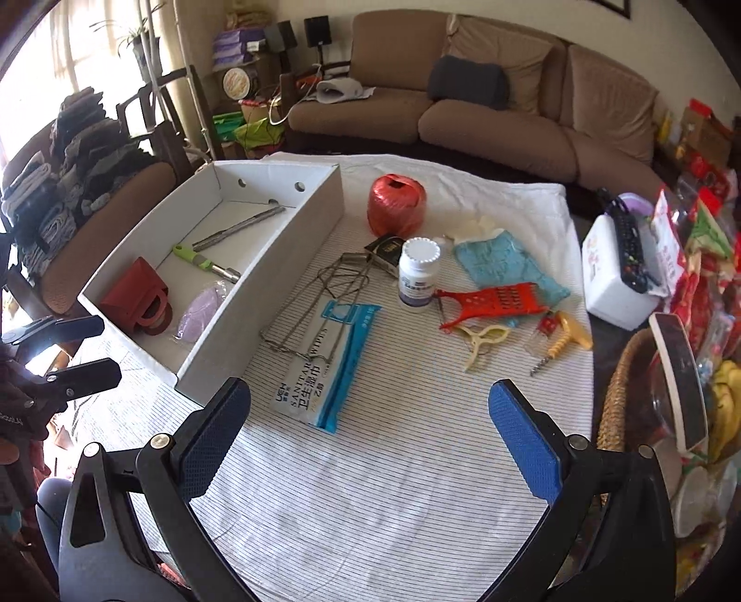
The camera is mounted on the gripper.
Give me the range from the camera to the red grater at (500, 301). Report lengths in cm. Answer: Approximately 34.9cm.
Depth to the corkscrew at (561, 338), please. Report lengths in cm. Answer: Approximately 32.8cm.
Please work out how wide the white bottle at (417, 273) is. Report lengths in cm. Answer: Approximately 4.7cm.
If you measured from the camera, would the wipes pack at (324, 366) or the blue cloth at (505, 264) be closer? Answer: The wipes pack.
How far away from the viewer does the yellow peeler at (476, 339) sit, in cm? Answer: Approximately 33.7cm.
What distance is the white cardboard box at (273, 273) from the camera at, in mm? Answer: Approximately 346mm.
